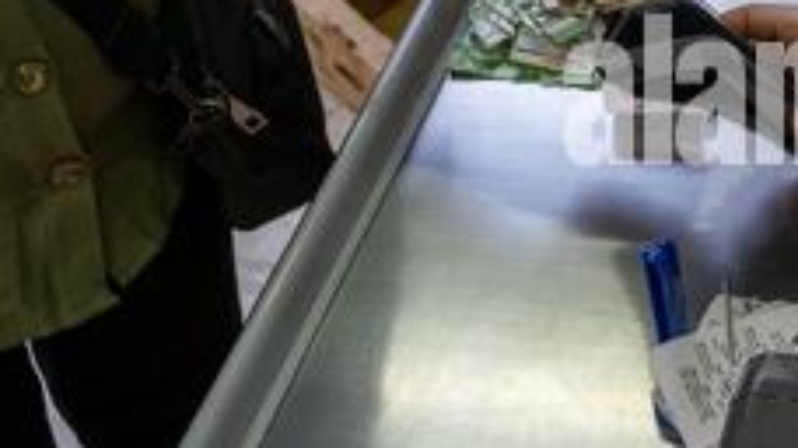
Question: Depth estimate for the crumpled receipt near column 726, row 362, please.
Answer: About 1.24 metres

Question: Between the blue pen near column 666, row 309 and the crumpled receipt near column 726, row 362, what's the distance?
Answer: About 0.04 metres

